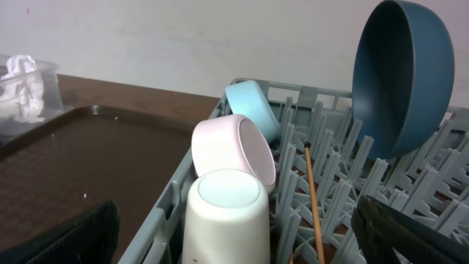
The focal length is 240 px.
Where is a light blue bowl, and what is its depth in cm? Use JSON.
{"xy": [248, 102], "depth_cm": 33.8}
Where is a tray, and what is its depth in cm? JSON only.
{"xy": [103, 154], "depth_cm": 39.0}
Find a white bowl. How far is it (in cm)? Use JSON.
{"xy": [230, 146], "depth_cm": 23.9}
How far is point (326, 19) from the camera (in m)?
0.499
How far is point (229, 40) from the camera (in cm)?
55.8
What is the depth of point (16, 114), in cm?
42.8
